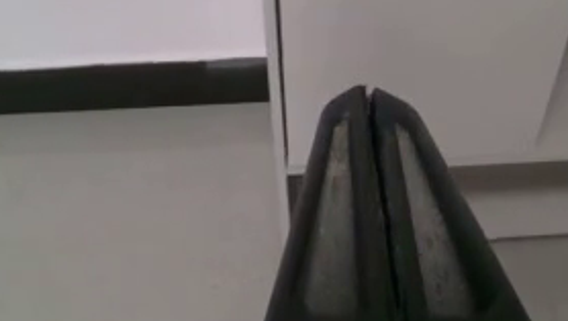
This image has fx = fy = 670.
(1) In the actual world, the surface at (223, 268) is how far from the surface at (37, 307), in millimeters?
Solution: roughly 162 millimeters
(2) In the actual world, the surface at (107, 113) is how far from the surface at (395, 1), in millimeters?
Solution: roughly 410 millimeters
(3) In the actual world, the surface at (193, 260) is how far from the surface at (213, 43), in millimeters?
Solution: roughly 228 millimeters
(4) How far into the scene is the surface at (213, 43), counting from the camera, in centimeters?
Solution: roughly 68.9 centimeters
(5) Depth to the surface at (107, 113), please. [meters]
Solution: roughly 0.730 meters
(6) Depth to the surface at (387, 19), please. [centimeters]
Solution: roughly 43.0 centimeters
